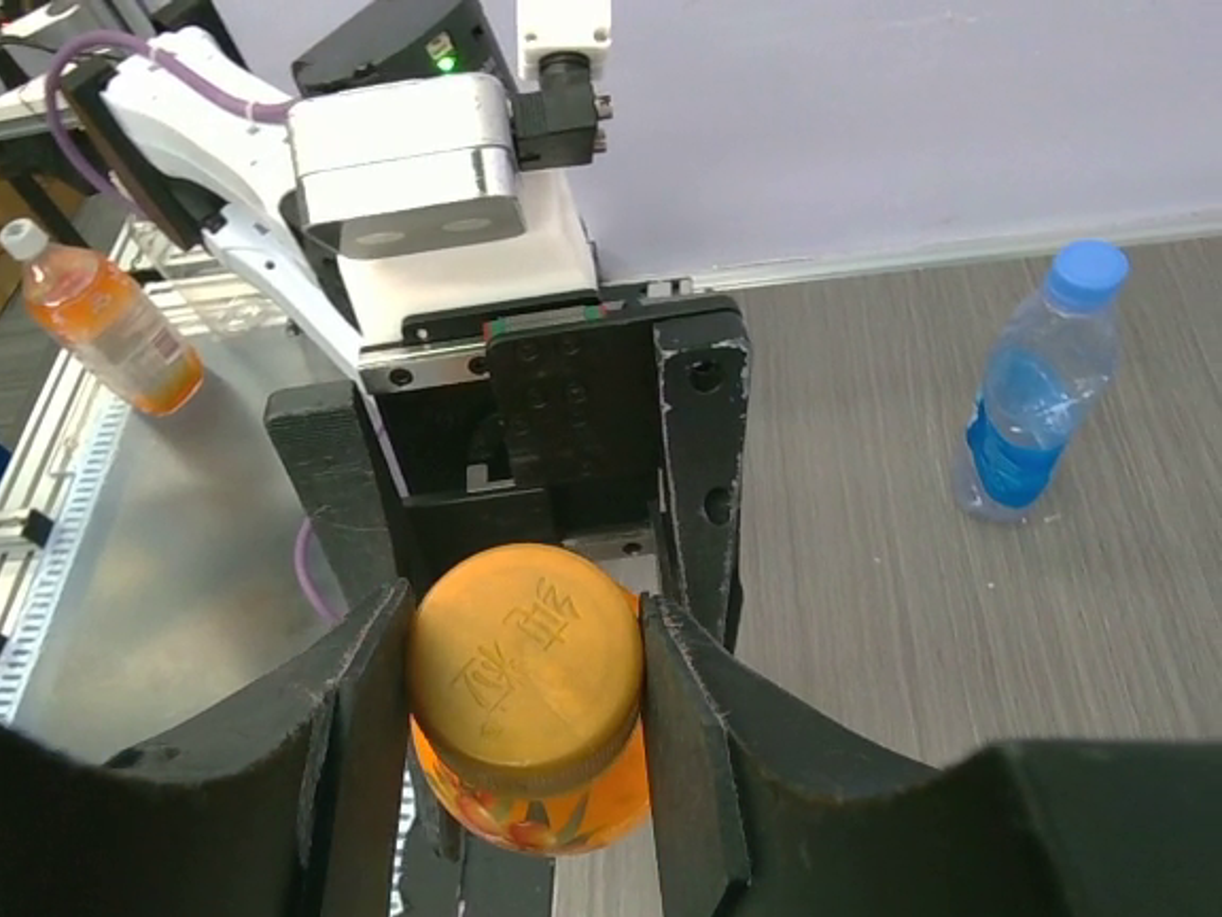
Could you tell me the width of the blue cap at pixel (1087, 274), in cm? Roughly is fine. Spell it out.
three centimetres
From this vantage point, how far off is the blue cap at pixel (1087, 274), in cm? Roughly is fine. Spell it out.
forty centimetres
Confirm or deny: the squat orange bottle at pixel (83, 298) is wider than 4.3 centimetres.
yes
The amber cap at pixel (527, 637) or the squat orange bottle at pixel (83, 298), farther from camera?
the squat orange bottle
